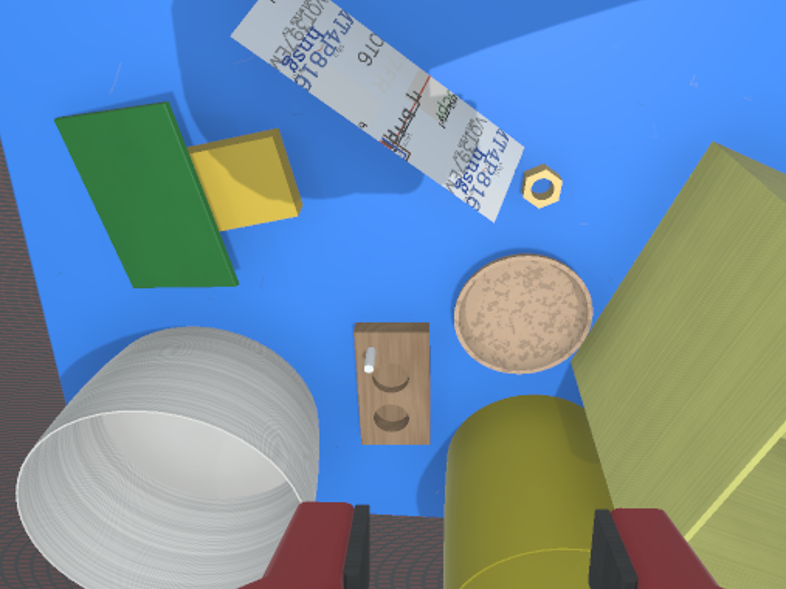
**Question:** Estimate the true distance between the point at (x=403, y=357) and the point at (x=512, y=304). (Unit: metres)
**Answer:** 0.073

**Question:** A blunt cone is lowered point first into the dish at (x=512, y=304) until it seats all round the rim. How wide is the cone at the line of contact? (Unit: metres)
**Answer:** 0.075

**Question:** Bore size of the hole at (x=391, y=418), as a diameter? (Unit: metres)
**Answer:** 0.023

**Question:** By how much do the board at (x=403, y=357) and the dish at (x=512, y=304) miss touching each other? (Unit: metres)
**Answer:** 0.016

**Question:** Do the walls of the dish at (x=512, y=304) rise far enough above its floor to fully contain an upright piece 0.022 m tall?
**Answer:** no

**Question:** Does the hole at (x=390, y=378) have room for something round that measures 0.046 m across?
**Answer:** no

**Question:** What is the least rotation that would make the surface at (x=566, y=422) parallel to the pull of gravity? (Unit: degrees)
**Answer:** 3

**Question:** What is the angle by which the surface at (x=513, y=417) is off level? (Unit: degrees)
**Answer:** 87

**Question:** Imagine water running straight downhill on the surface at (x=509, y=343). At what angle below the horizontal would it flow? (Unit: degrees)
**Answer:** 0

